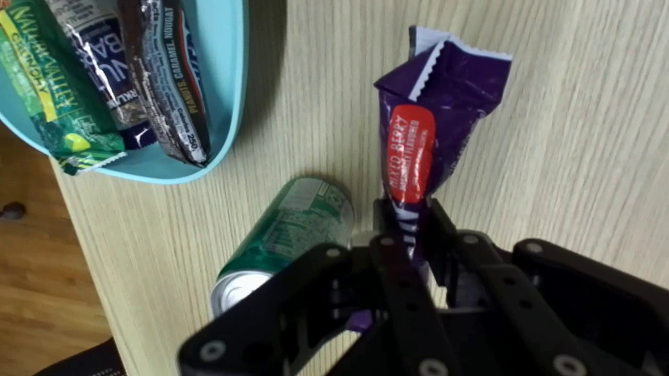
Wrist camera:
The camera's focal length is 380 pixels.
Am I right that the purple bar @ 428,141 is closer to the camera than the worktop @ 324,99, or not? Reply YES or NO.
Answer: YES
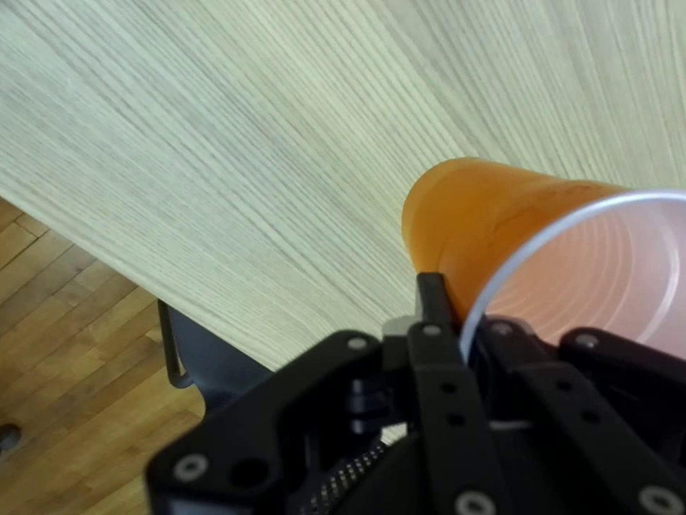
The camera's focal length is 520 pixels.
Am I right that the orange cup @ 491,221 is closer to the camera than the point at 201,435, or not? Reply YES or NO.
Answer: NO
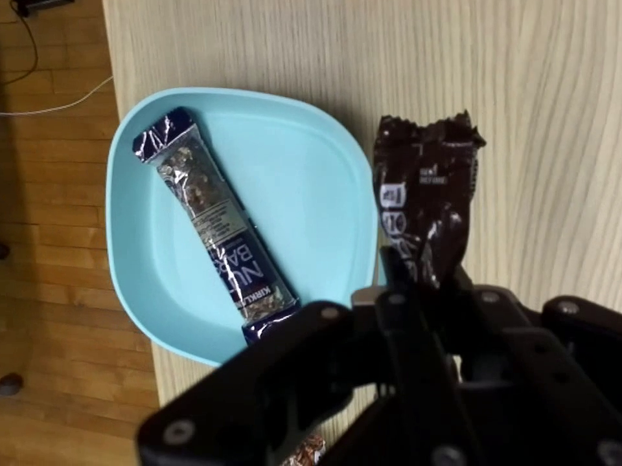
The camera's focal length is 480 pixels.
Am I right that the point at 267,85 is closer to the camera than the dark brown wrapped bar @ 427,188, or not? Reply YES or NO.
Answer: NO
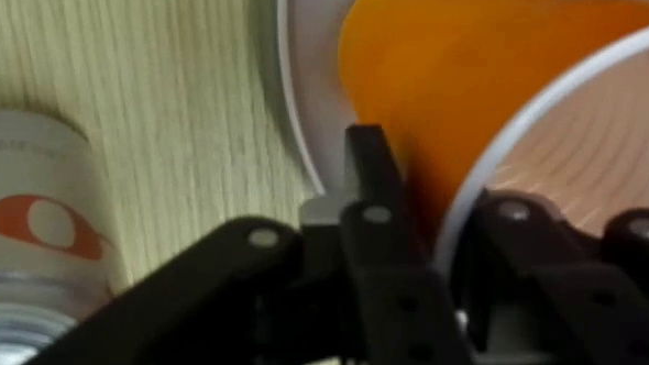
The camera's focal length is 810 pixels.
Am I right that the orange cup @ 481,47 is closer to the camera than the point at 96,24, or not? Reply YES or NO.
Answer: YES
